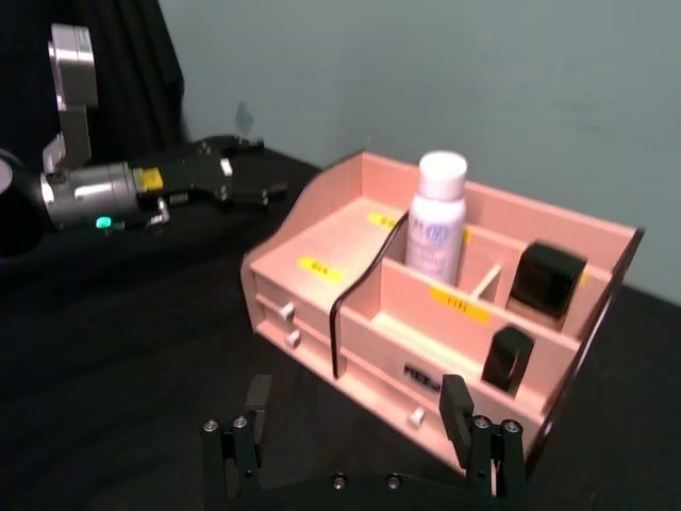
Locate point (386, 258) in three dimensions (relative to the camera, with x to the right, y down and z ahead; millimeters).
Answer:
(42, 2, 362)

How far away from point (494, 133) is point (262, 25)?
1.468 feet

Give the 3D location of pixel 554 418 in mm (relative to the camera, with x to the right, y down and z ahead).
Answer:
(128, 96, 244)

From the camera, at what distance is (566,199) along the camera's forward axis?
1.642 feet

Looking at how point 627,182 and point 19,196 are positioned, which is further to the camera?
point 627,182

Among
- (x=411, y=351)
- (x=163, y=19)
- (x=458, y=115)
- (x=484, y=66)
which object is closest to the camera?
(x=411, y=351)

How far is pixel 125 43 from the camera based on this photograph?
2.932 feet

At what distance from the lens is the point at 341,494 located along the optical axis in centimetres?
10.1

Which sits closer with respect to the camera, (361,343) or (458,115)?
(361,343)

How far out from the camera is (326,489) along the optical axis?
0.10 m

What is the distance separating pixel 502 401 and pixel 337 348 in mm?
142

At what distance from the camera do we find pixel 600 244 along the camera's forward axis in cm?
34.0

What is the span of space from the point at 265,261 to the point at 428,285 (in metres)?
0.16

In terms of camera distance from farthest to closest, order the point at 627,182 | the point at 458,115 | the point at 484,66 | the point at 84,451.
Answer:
1. the point at 458,115
2. the point at 484,66
3. the point at 627,182
4. the point at 84,451

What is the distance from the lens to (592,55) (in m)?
0.41

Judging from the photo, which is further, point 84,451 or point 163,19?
point 163,19

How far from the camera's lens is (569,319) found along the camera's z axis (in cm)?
32.4

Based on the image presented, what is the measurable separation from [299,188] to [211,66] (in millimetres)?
382

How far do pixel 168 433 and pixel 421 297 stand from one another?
24.0cm

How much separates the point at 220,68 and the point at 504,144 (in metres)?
0.61

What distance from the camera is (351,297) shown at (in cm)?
34.2

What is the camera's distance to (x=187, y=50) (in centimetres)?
90.3

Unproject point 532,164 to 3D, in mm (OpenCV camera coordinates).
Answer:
(238, -112, 509)
